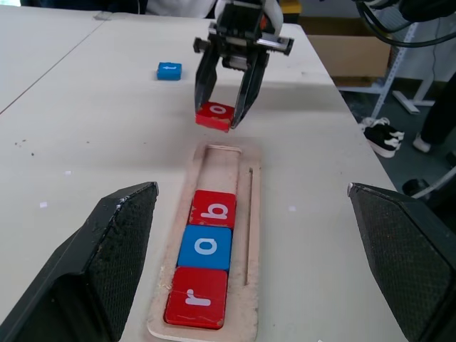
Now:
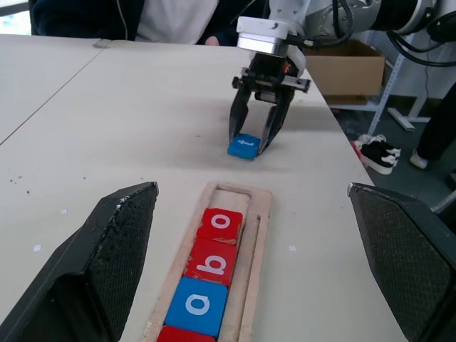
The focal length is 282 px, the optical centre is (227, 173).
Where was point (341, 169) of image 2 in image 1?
[345, 133]
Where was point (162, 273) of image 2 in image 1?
[170, 222]
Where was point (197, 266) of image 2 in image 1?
[203, 215]
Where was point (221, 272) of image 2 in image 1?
[227, 220]
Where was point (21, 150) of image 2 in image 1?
[28, 112]
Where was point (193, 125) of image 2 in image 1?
hidden
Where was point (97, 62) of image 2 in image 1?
[100, 33]
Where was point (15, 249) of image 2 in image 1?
[27, 198]
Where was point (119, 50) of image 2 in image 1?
[122, 22]
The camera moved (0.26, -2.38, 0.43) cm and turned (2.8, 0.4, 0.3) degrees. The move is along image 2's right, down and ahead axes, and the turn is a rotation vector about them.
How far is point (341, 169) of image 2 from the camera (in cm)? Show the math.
Same point in image 1: (345, 133)
Lens distortion: small
Corrected for the turn = (345, 133) rotated by (-2.8, -0.4, -0.3) degrees = (342, 146)
Disparity in y = 146 - 169 = -23 px
Pixels from centre = 146 - 173 = -27 px
Depth = (focal length * move down - pixels from centre * move ahead) / disparity = (282 * (-2.38) - (-27) * 0.43) / (-23) = (-671.16 - (-11.61)) / (-23) = -659.55 / (-23) = 28.7 cm
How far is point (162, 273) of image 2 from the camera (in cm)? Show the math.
Same point in image 1: (170, 222)
Lens distortion: small
Corrected for the turn = (170, 222) rotated by (-2.8, -0.4, -0.3) degrees = (168, 237)
Disparity in y = 237 - 273 = -36 px
Pixels from centre = 237 - 173 = 64 px
Depth = (focal length * move down - pixels from centre * move ahead) / disparity = (282 * (-2.38) - 64 * 0.43) / (-36) = (-671.16 - 27.52) / (-36) = -698.68 / (-36) = 19.4 cm
